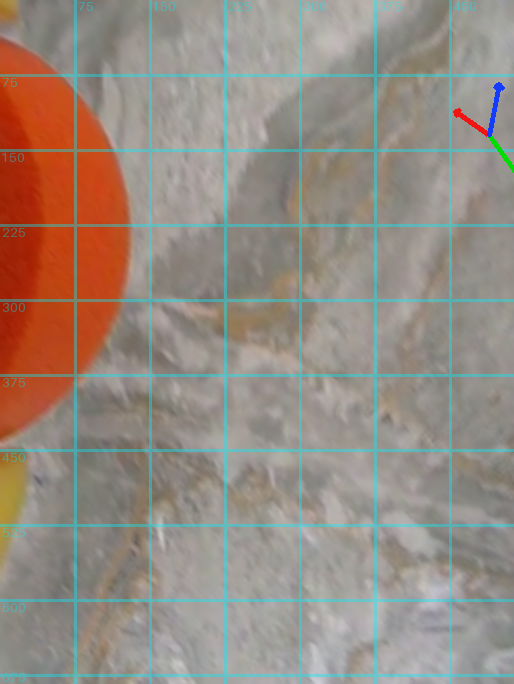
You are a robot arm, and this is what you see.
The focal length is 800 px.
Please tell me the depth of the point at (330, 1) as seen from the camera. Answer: That's 255 mm.
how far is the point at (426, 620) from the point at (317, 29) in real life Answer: Close to 184 mm.
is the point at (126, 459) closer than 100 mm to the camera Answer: No.
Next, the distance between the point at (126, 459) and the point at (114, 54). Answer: 128 mm
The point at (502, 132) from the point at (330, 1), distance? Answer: The distance is about 72 mm.
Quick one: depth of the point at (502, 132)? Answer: Somewhere near 251 mm.
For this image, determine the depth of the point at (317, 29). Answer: It's 255 mm away.
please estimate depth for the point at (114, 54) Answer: I'd estimate 254 mm.
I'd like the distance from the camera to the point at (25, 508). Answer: Somewhere near 241 mm.
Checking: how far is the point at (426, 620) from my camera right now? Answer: Estimated at 237 mm.
